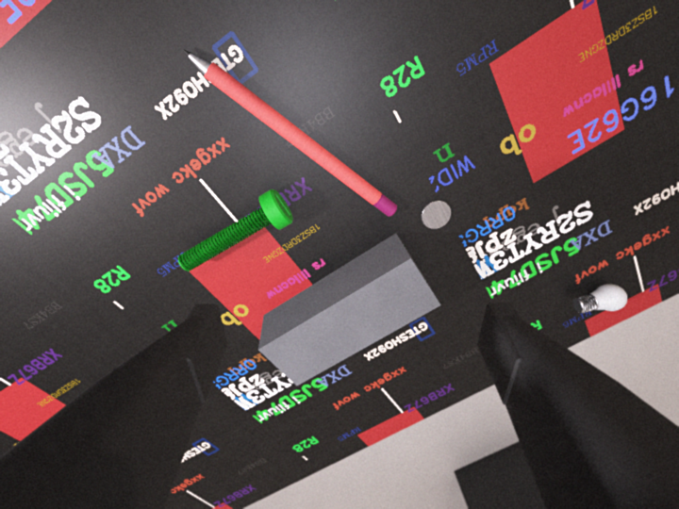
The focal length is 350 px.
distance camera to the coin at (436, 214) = 22.9 centimetres
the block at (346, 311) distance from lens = 21.6 centimetres
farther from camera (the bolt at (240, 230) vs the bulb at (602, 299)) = The bulb
